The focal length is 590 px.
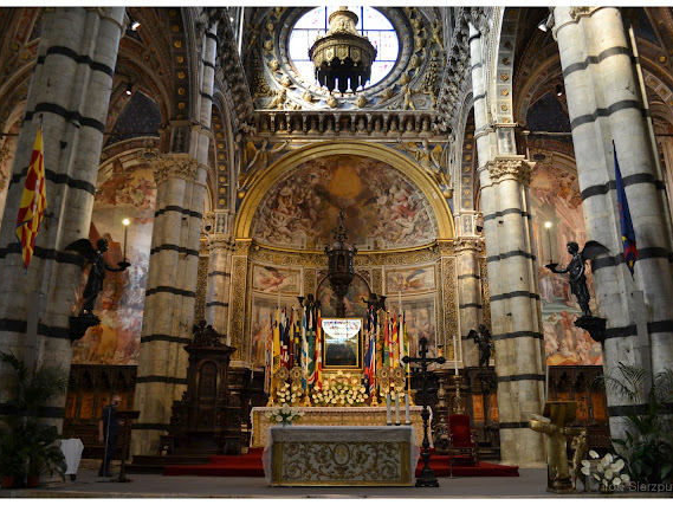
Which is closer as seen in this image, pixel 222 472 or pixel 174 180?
pixel 222 472

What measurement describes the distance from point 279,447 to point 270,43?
18.3 metres

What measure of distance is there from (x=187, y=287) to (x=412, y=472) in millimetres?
7903

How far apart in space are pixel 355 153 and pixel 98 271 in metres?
14.5

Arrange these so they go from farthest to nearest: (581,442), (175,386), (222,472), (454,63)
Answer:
(454,63) > (175,386) > (222,472) > (581,442)

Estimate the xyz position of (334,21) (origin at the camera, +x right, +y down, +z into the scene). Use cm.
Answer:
(-7, -722, 1835)

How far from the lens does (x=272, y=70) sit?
72.7 feet

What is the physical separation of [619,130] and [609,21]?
1823mm

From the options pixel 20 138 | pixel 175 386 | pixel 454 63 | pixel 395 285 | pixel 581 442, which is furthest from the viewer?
pixel 395 285

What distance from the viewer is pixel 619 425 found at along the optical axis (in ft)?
24.0

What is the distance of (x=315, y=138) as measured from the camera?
21.7 metres

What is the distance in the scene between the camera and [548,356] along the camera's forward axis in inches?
802

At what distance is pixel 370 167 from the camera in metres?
22.3

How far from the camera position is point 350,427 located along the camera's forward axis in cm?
763

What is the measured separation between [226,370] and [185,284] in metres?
2.25

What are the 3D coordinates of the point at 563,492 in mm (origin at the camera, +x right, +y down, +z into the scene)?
(2636, 2787, 6746)

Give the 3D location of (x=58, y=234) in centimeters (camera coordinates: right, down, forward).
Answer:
(-384, -25, 819)

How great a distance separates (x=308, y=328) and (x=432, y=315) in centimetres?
534

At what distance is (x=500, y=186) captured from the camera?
45.8 ft

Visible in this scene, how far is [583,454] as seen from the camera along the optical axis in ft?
22.6

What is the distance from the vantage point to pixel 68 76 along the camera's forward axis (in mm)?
8687

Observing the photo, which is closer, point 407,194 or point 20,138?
point 20,138
